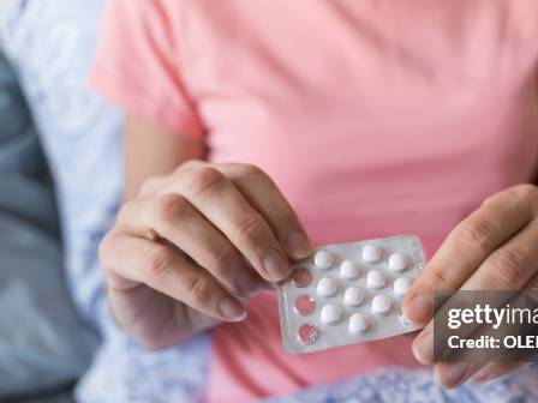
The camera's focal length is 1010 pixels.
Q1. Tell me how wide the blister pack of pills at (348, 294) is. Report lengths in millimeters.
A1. 48

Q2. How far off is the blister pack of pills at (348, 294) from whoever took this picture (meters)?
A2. 0.456

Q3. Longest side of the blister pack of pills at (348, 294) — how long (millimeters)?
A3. 73

